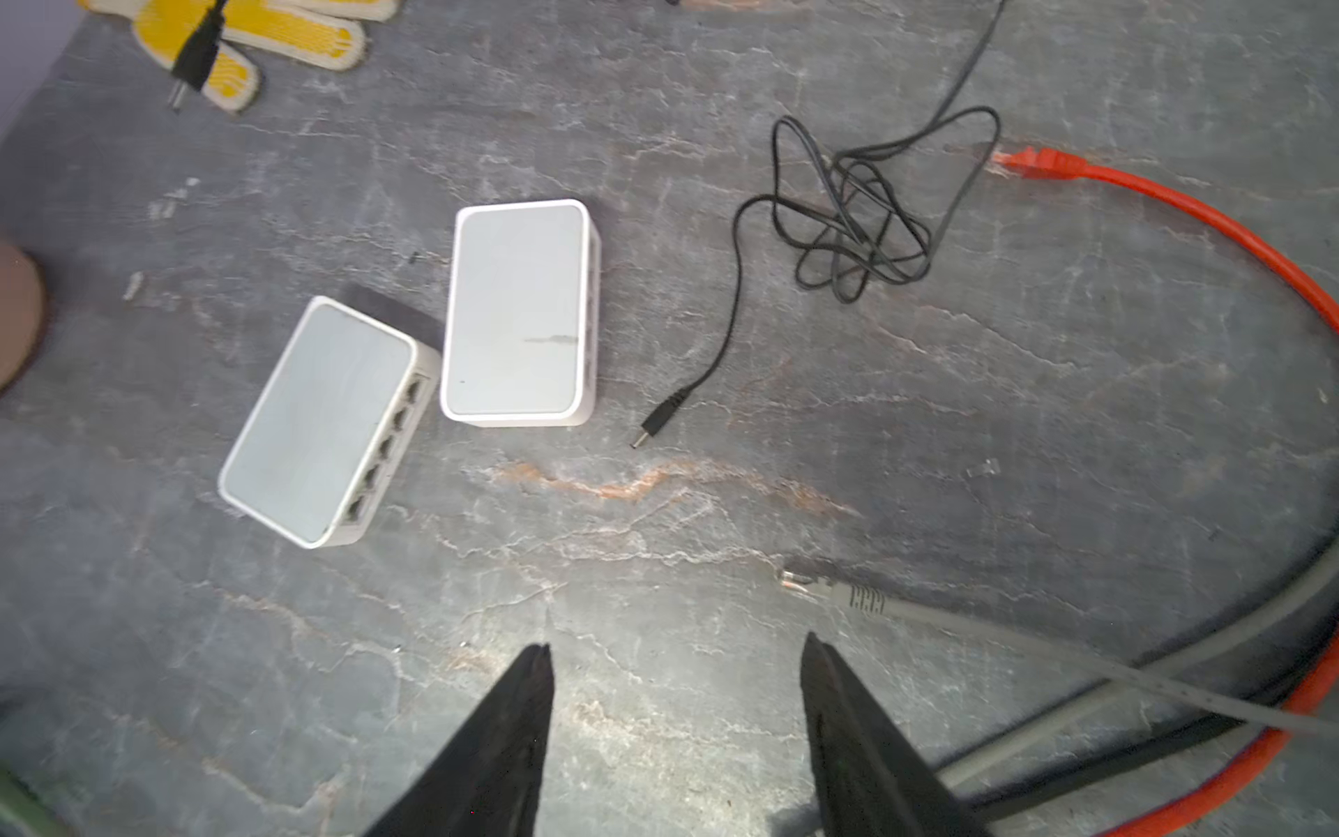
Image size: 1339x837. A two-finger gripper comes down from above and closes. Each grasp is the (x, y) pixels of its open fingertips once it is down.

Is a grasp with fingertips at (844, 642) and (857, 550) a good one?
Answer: Yes

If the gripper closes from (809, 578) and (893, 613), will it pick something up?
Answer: No

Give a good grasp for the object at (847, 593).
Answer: [[847, 666], [855, 525]]

